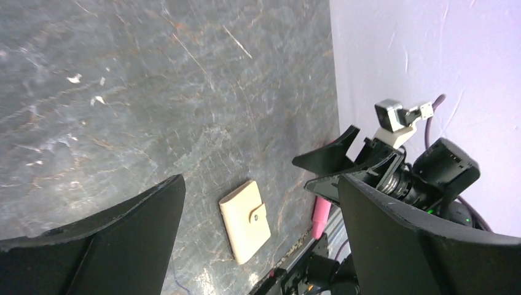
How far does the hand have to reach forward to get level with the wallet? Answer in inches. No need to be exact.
4 in

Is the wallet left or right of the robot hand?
left

